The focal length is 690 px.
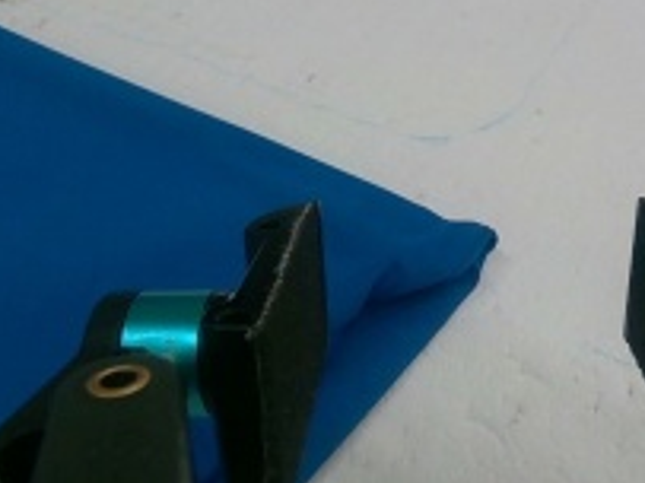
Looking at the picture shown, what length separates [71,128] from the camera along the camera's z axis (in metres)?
0.252

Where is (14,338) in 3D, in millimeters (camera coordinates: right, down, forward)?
(-81, 26, 194)

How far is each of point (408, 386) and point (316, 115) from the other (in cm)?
11.6

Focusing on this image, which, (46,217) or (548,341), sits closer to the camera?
(548,341)

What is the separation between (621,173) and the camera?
220 millimetres

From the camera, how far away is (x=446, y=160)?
231mm

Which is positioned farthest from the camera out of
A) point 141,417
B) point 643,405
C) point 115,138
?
point 115,138

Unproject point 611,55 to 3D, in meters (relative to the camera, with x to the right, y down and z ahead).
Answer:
(0.115, -0.074, 0.264)

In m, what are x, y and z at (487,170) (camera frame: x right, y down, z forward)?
(0.055, -0.024, 0.226)

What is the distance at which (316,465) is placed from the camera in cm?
16.3

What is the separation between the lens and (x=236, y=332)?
7.8 centimetres

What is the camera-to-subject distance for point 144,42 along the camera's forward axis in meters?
0.294

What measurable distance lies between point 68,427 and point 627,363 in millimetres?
149

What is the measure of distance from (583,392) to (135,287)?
124 mm

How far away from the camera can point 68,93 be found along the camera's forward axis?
10.49 inches

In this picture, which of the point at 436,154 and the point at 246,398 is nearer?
the point at 246,398

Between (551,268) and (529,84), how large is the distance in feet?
0.297

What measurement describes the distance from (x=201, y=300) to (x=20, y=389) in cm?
11.5

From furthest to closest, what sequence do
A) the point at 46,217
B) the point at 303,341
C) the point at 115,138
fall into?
the point at 115,138 > the point at 46,217 > the point at 303,341

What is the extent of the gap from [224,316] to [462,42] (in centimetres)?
22.5

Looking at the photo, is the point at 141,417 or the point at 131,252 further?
the point at 131,252

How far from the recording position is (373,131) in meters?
0.244

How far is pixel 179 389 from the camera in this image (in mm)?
73
